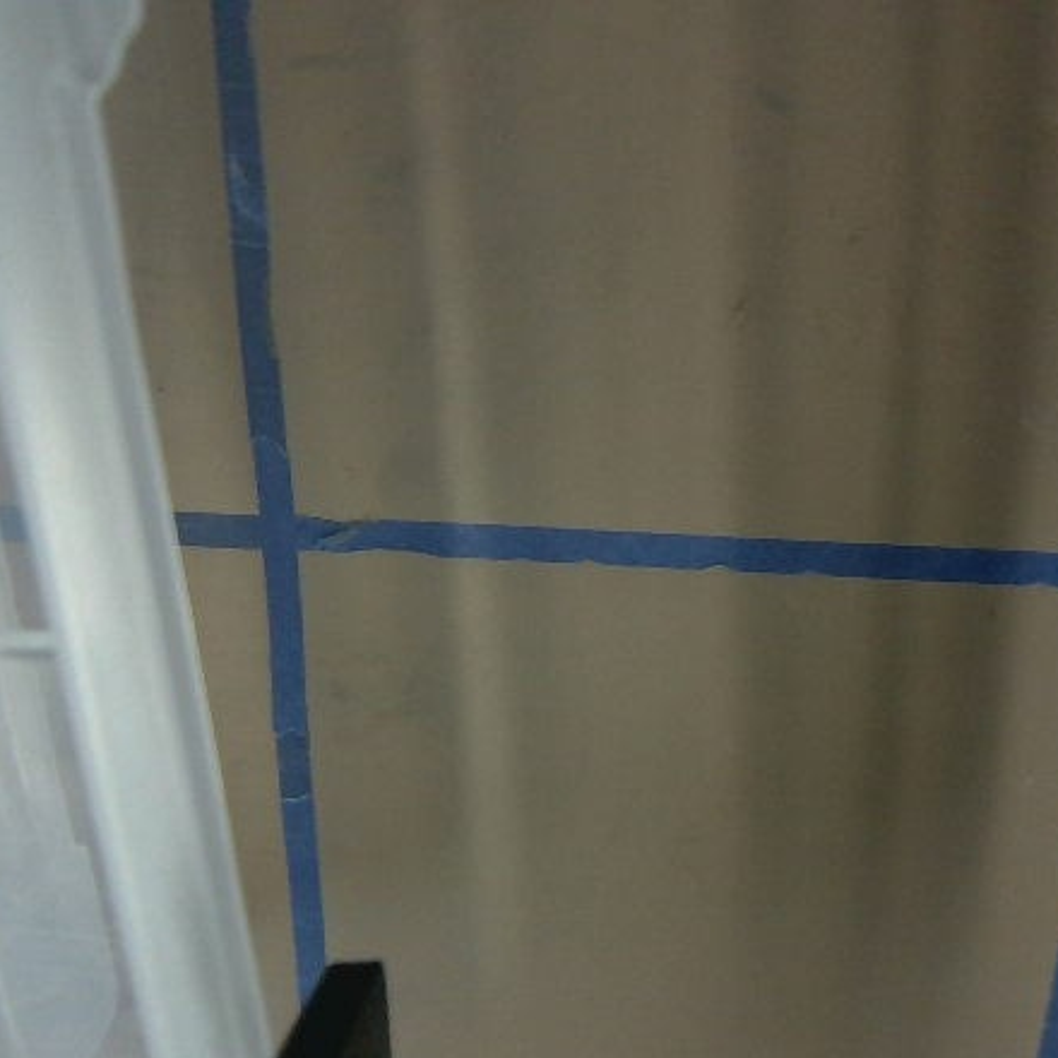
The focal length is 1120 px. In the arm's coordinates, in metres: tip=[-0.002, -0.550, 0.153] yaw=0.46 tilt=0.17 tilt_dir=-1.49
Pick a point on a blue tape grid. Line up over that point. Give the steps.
Blue tape grid: at (705, 551)
Going straight down, the gripper lands at: (716, 631)
Error right in the image: about -0.003 m
Error up in the image: about 0.023 m
Image right, in the arm's axes = (cos(yaw), sin(yaw)) = (cos(0.46), sin(0.46)) = (0.896, 0.444)
Image up, in the arm's axes = (-sin(yaw), cos(yaw)) = (-0.444, 0.896)
Move = error right * image right + error up * image up = -0.003 * (0.896, 0.444) + 0.023 * (-0.444, 0.896) = (-0.013, 0.019) m
New position = tip + move = (-0.002, -0.550) + (-0.013, 0.019) = (-0.015, -0.531) m
Length of the move = sqrt((-0.013)^2 + 0.019^2) = 0.023 m
Already lined up (within 0.02 m)? 0.023 >= 0.02, so no
